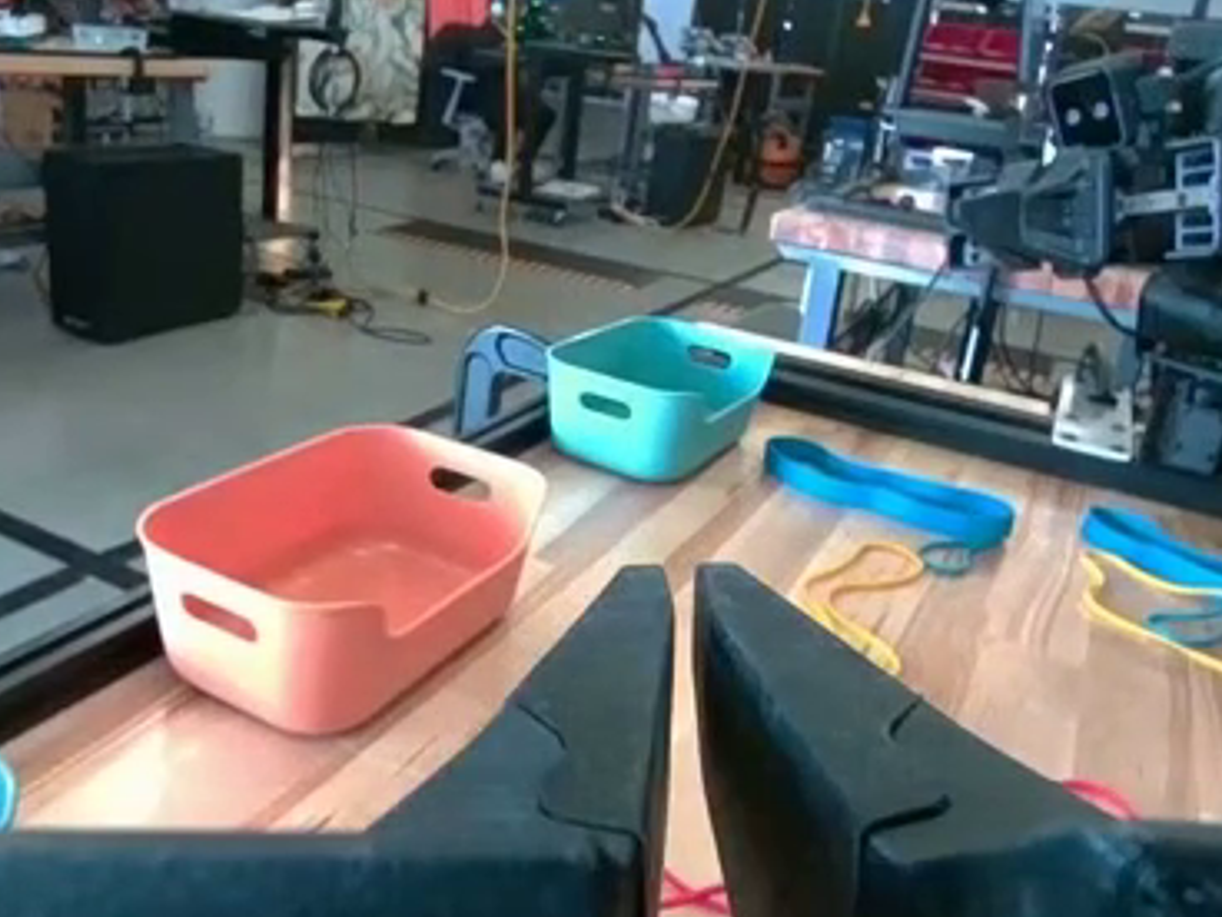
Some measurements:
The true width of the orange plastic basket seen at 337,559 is 6.2 inches.
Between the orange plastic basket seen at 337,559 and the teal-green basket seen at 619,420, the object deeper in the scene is the teal-green basket.
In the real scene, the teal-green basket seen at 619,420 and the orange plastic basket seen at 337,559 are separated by 7.6 inches, point to point.
